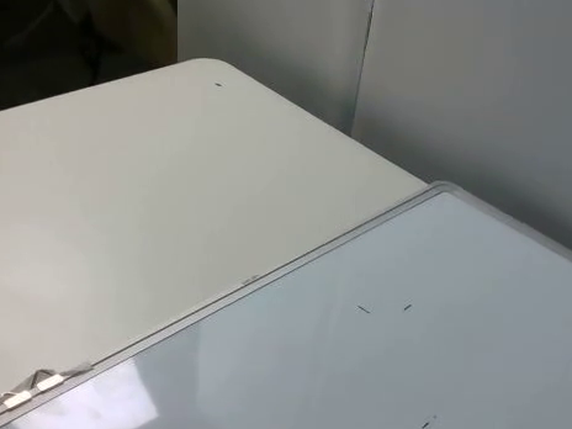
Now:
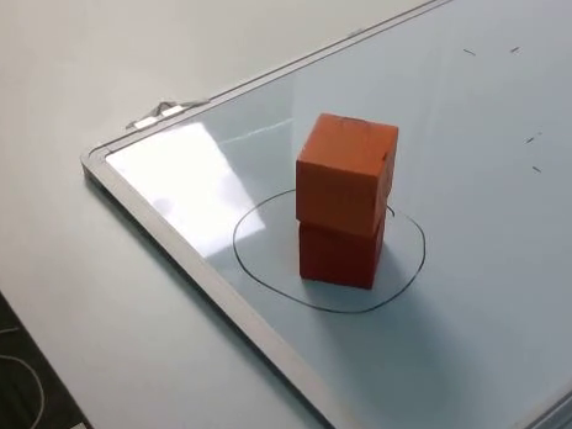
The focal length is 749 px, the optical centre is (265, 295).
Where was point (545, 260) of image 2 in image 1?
out of view
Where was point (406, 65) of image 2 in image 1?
[300, 324]
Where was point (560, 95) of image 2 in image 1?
[453, 365]
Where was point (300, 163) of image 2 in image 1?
out of view
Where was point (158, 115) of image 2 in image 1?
[33, 387]
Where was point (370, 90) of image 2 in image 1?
[264, 355]
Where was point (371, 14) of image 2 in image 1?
[266, 254]
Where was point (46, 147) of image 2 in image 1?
out of view
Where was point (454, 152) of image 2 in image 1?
out of view
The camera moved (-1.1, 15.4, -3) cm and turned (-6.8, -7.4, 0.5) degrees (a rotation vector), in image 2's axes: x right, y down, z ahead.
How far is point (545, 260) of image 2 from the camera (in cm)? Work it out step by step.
Match in image 1: out of view, so can't triangulate
Estimated depth ≈ 51.1 cm
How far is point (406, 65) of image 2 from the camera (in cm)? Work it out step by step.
Match in image 1: (300, 324)
Lens distortion: small
Corrected for the turn = (300, 324) rotated by (6.8, 7.4, -0.5) degrees = (398, 234)
Shift in y = 234 − 65 = 169 px
Pixels from centre = 234 − 295 = -61 px
Depth = (focal length × move down − pixels from centre × move ahead) ÷ shift = (749 × 15.4 − (-61) × (-3)) ÷ 169 = (11534.6 − 183) ÷ 169 = 11351.6 ÷ 169 = 67.2 cm
